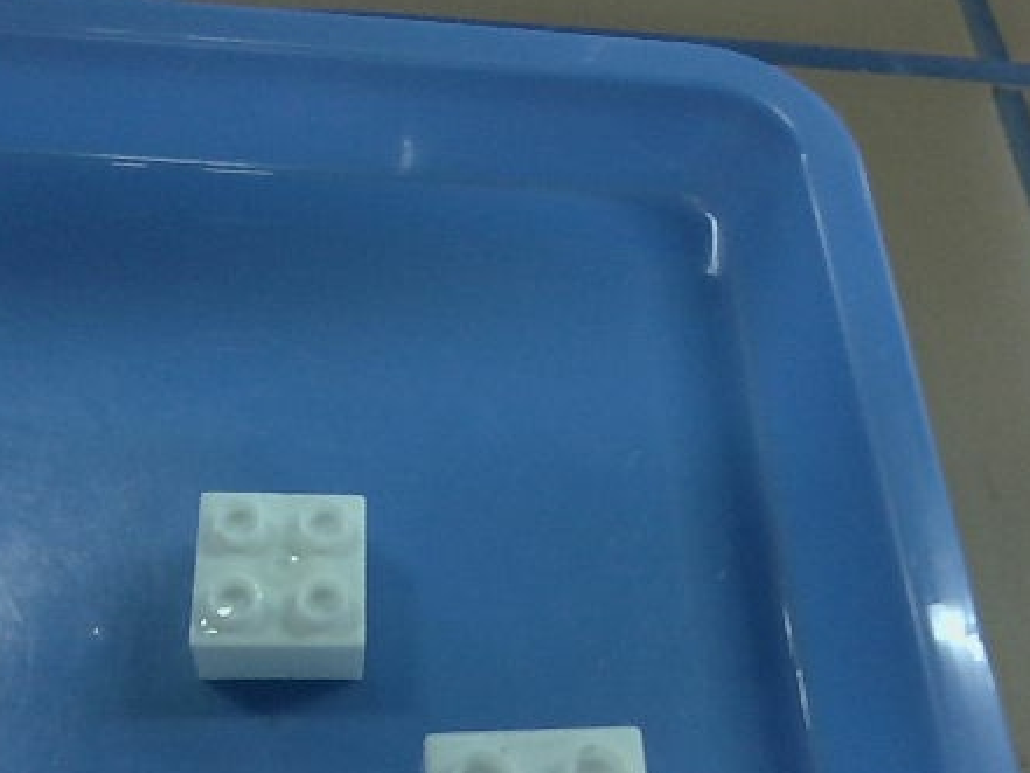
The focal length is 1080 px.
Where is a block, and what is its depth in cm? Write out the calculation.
Pixel: (281, 556)
Opposite edges: (277, 496), (277, 678)
Apparent span = 678 − 496 = 182 px
Physical span ≈ 3.5 cm
Depth = focal length × physical span ÷ apparent span = 1080 × 3.5 ÷ 182 = 20.8 cm
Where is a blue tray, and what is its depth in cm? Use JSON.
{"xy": [73, 260], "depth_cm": 25.5}
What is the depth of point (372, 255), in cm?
26.6
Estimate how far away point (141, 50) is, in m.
0.250
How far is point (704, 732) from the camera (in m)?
0.218
